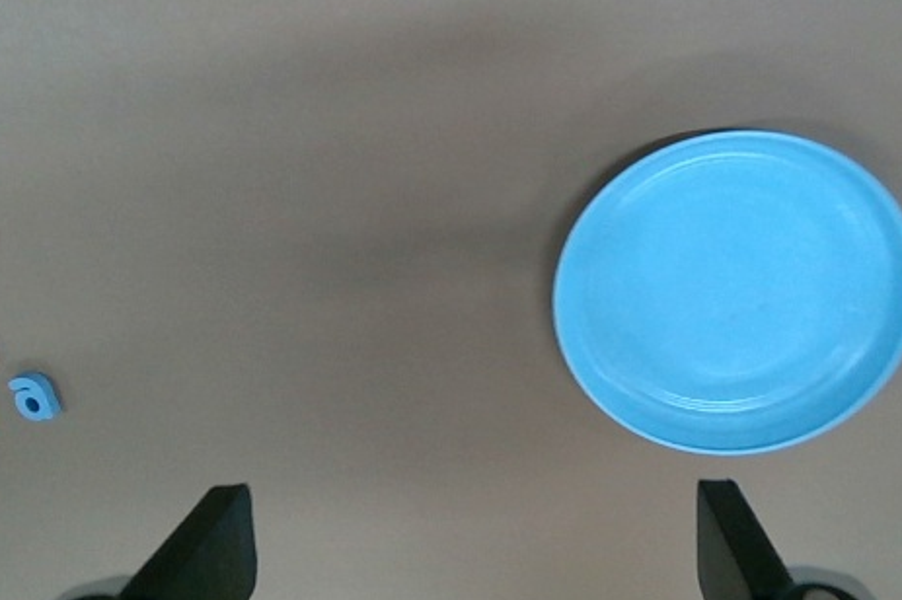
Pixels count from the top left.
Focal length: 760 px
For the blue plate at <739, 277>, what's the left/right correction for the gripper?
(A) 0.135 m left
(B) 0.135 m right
B
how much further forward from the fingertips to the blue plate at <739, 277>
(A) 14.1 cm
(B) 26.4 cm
B
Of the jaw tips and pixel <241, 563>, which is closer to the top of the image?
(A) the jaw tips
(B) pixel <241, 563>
A
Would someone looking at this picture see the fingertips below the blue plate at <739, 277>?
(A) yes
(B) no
A
